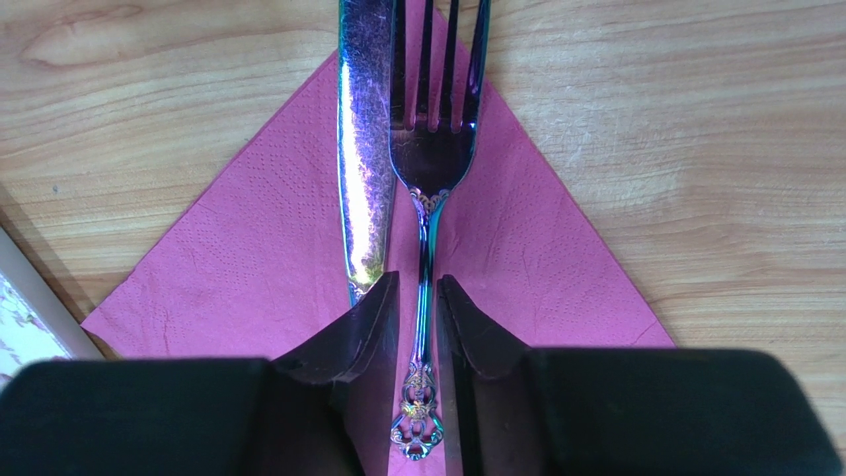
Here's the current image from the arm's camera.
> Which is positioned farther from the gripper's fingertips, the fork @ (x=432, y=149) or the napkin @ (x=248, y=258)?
the napkin
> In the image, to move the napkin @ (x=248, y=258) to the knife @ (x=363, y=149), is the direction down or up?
up
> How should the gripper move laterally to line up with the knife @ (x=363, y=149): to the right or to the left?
left
